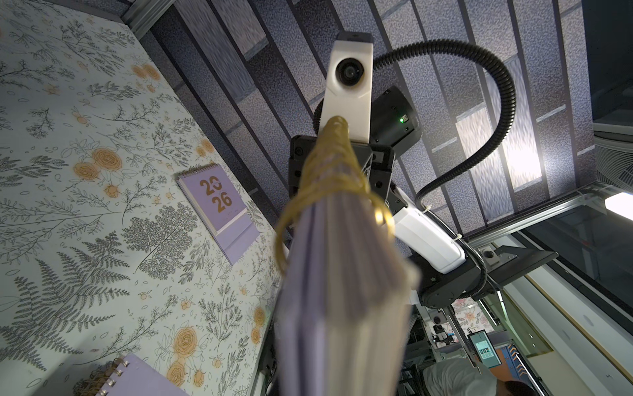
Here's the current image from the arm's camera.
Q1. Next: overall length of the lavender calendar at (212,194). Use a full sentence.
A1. The object referred to as the lavender calendar at (212,194) is roughly 0.218m long.

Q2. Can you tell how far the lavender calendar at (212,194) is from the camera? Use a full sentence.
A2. The depth of the lavender calendar at (212,194) is 0.530m.

